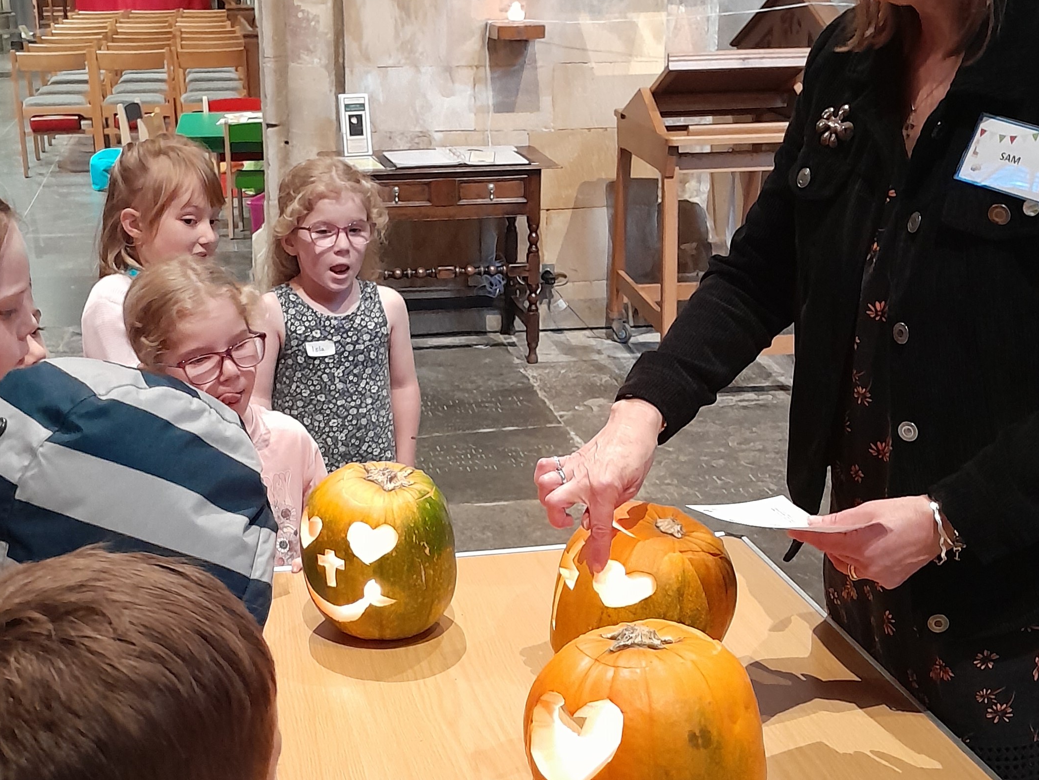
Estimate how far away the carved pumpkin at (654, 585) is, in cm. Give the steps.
Endpoints: (555, 586), (737, 586)
True size ≈ 23.2 cm
Size in the image = 737 − 555 = 182 px
Focal length ≈ 1400 px
Depth = focal length × true size ÷ size in the image = 1400 × 23.2 ÷ 182 = 178.5 cm
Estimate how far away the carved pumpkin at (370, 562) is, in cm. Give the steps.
Endpoints: (379, 461), (379, 640)
True size ≈ 24.4 cm
Size in the image = 640 − 461 = 179 px
Depth = focal length × true size ÷ size in the image = 1400 × 24.4 ÷ 179 = 190.8 cm
